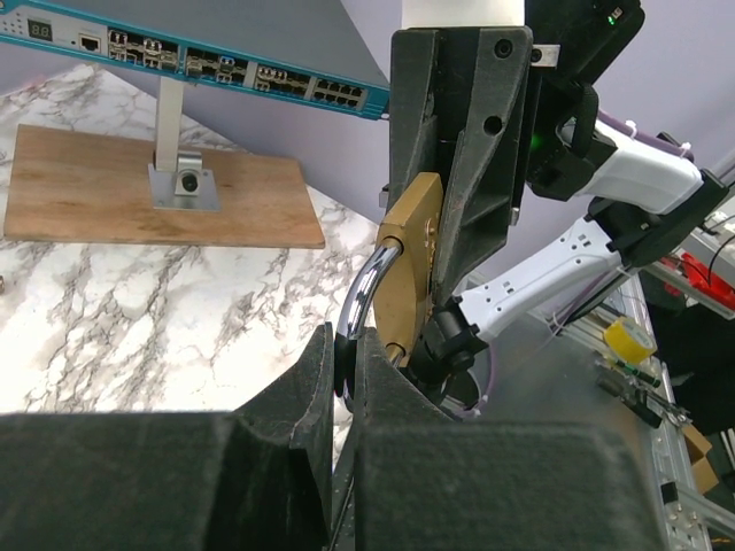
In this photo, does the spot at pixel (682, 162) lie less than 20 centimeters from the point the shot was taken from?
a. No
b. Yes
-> a
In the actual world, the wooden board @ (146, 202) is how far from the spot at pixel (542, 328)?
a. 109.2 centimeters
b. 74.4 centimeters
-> b
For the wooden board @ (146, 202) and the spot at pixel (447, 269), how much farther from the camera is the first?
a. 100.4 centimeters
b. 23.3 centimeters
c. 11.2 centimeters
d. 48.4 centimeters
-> d
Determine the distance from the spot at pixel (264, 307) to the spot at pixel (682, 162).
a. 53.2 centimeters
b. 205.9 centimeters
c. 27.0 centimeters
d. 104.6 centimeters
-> a
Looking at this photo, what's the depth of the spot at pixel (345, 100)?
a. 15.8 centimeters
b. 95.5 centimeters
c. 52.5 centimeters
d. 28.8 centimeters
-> c
